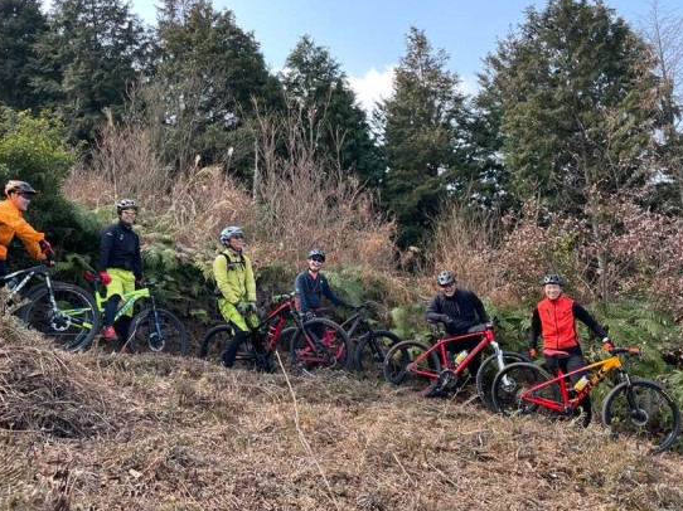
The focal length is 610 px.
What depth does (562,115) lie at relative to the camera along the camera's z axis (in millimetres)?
22753

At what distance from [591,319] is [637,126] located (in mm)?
12640

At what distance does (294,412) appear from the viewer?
5.46 meters

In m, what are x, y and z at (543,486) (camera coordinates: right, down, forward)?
(1.53, 1.75, 4.75)

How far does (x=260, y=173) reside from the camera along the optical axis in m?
13.6

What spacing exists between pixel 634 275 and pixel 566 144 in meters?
13.7

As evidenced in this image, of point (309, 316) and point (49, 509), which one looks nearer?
point (49, 509)

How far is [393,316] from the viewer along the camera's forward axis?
30.6ft

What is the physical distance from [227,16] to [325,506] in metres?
23.8

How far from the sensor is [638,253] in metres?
9.06

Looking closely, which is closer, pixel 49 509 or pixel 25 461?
pixel 49 509

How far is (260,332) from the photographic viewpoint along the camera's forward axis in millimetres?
7612

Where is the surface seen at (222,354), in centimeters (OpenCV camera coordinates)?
(-166, 137, 842)

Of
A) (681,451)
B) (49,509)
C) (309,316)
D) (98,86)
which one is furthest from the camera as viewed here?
(98,86)

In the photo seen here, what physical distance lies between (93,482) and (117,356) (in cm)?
268

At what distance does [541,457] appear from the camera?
5239 millimetres

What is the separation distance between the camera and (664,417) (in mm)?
6715

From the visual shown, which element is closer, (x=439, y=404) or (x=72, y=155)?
(x=439, y=404)

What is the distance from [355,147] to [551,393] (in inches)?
764

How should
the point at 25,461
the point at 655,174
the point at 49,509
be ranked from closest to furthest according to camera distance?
the point at 49,509 → the point at 25,461 → the point at 655,174

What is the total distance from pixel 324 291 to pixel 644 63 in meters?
13.0

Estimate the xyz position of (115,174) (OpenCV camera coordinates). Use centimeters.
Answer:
(-514, -185, 1360)

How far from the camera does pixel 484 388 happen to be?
7.70 meters
